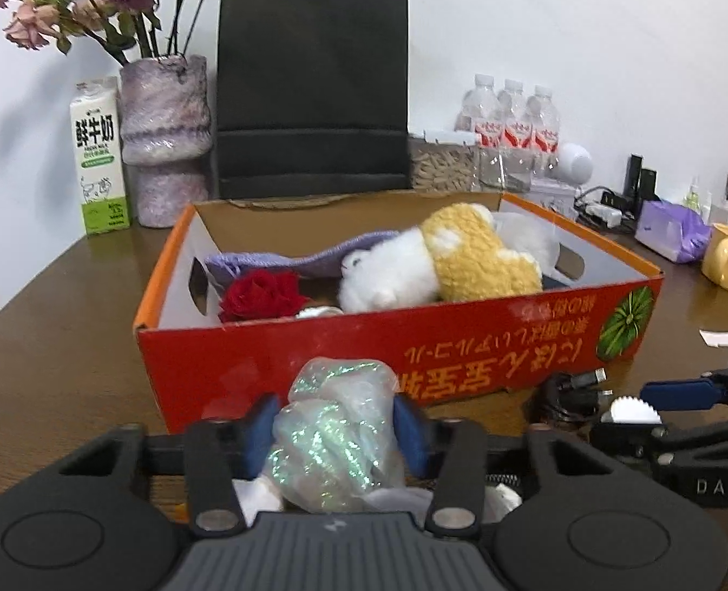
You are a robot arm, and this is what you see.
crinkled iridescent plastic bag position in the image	(335, 455)
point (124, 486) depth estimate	6.2 centimetres.
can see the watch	No.
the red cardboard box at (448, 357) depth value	19.4 centimetres.
